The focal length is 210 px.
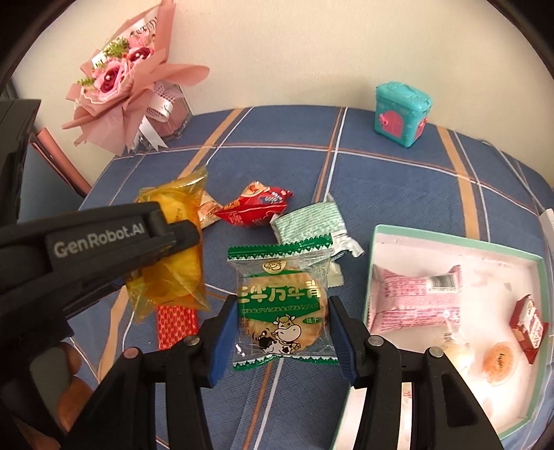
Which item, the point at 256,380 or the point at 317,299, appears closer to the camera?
the point at 317,299

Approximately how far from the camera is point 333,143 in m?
0.290

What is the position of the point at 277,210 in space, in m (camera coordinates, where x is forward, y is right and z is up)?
(0.200, -0.003, 0.031)

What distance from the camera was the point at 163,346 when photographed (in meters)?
0.186

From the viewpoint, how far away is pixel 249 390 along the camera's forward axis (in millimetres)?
165

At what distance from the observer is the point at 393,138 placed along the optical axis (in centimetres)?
27.4

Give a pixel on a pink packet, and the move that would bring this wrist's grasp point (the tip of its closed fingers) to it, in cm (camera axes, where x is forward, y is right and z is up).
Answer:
[415, 294], offset (1.2, 10.7, -0.4)

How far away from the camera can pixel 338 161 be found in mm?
269

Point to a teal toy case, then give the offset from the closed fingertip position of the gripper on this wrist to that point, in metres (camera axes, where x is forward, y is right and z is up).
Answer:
(401, 113), offset (0.096, 0.173, 0.224)

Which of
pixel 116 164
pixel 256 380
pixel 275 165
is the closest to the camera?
pixel 256 380

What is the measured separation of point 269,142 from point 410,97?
9.29 inches

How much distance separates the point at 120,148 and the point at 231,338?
42.7cm

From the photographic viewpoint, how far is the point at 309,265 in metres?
0.116

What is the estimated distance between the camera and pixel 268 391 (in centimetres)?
16.2

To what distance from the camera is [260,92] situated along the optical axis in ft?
1.202

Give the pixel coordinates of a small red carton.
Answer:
[528,324]

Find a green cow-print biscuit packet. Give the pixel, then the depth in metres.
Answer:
(282, 308), 0.107 metres

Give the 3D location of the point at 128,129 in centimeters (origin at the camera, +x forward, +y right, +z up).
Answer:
(28.3, -28.6, 21.5)

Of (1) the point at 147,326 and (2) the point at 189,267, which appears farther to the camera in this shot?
(1) the point at 147,326

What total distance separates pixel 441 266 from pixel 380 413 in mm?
202

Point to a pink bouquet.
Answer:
[128, 87]

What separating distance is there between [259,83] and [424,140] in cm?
33.7

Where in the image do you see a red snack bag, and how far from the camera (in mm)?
[256, 208], 198 mm
